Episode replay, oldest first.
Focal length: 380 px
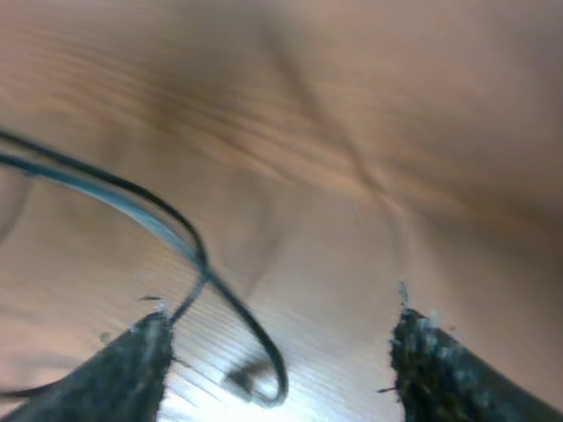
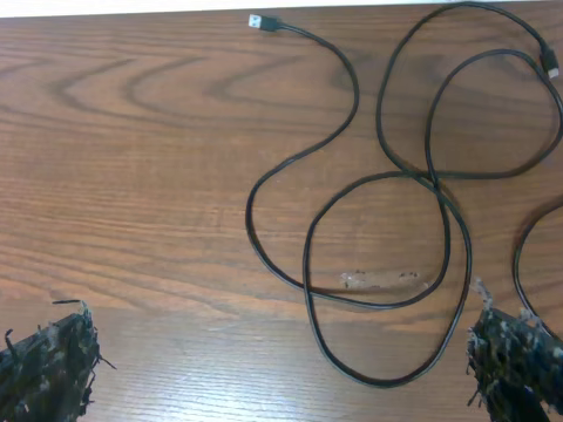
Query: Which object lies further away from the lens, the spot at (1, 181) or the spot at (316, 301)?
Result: the spot at (1, 181)
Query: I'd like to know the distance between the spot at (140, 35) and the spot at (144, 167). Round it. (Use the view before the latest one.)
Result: ~6 in
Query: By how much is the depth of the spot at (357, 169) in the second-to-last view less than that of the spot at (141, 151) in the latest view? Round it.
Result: 6 in
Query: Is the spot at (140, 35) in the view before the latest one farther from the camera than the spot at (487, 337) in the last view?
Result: yep
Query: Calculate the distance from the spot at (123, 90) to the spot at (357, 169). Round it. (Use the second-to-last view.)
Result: ~9 in
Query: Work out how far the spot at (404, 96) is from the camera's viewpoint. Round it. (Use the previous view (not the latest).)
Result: ~11 in
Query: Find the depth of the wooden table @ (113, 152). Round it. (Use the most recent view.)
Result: ~17 in
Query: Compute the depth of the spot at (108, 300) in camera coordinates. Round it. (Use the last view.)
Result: ~16 in
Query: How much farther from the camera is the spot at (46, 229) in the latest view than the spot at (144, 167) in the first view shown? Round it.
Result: 4 in
